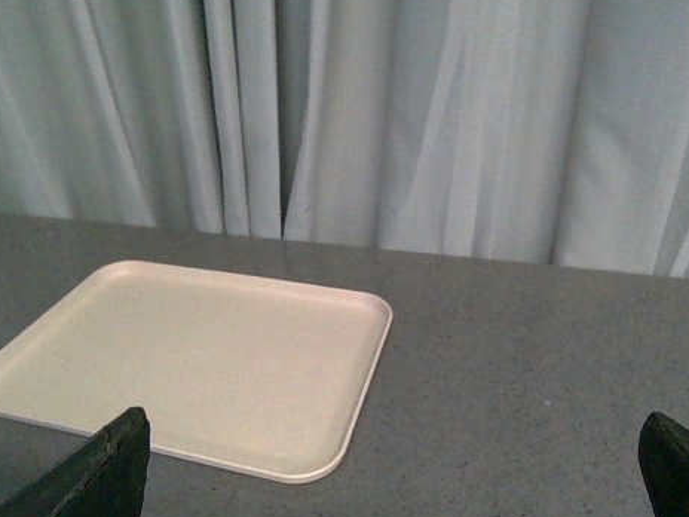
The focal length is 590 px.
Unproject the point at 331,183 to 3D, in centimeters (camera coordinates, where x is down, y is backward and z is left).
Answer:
(-8.2, -65.6, 1.4)

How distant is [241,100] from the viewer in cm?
62.5

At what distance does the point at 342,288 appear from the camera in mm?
575

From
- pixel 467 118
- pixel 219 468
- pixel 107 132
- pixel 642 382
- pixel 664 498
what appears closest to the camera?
pixel 664 498

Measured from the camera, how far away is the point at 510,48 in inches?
21.07

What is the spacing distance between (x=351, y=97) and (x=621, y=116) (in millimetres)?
252

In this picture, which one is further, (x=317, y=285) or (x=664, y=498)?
(x=317, y=285)

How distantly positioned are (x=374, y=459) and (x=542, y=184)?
35.7 cm

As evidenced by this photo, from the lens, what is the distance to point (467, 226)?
62.9 centimetres

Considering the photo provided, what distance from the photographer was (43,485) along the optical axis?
2.99 inches

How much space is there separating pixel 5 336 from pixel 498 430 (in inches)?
17.25

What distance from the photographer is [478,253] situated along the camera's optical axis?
2.139 ft

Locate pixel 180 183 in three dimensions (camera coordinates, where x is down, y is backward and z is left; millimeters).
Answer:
(-89, -709, 195)

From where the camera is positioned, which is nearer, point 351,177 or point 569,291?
point 569,291

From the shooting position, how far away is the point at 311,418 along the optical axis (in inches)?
17.16

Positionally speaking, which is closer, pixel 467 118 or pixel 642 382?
pixel 642 382

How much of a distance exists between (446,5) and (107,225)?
484mm

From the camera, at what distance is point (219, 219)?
71.0 cm

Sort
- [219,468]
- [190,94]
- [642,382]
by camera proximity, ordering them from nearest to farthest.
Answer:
[219,468], [642,382], [190,94]

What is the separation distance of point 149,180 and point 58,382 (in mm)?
311

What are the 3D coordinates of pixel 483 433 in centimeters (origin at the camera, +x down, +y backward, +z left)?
(12.7, -42.1, -10.1)

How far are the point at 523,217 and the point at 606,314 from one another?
139 mm

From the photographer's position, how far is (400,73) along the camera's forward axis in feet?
1.846
